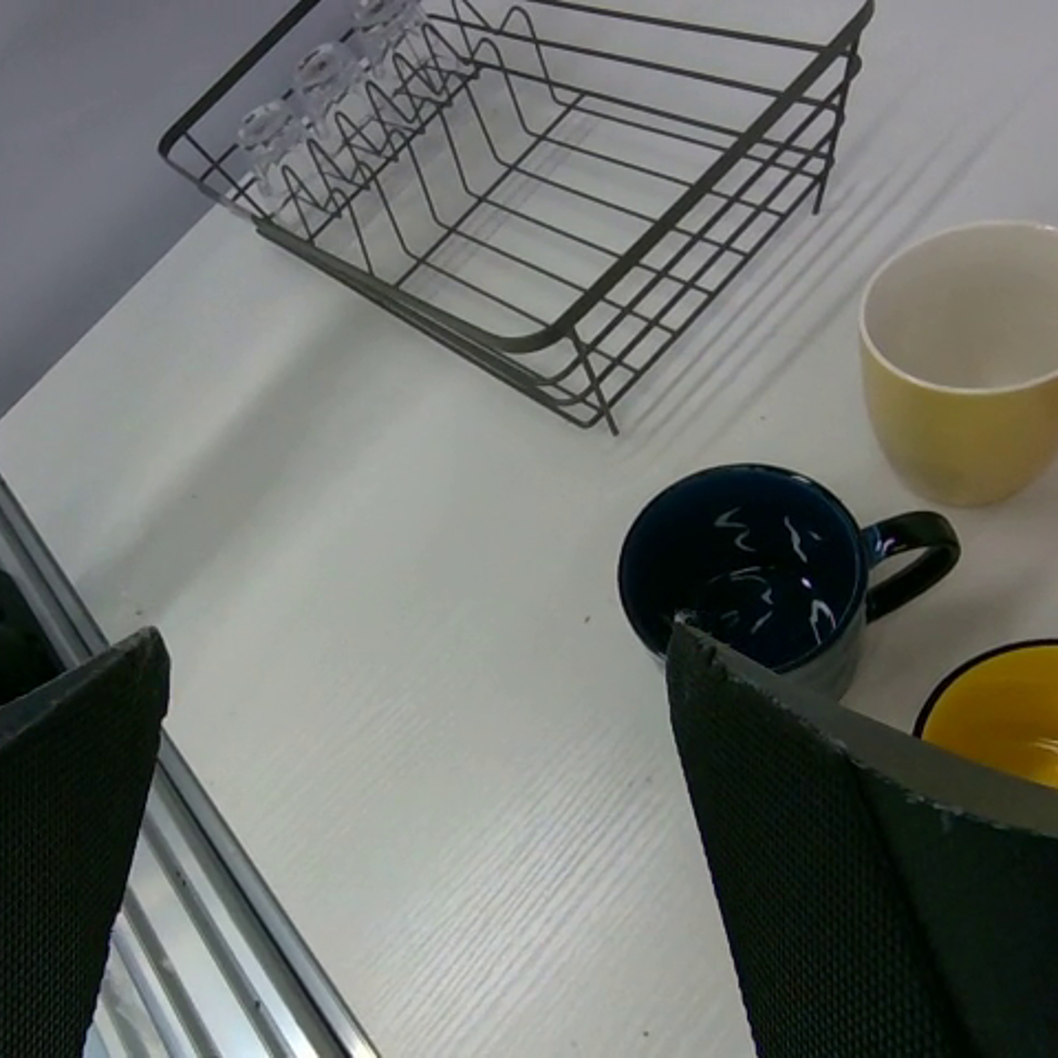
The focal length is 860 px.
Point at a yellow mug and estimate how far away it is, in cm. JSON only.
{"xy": [990, 318], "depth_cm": 34.0}
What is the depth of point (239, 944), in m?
0.423
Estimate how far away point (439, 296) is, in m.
0.573
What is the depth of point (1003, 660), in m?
0.267
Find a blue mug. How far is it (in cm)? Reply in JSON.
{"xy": [746, 552], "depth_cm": 36.6}
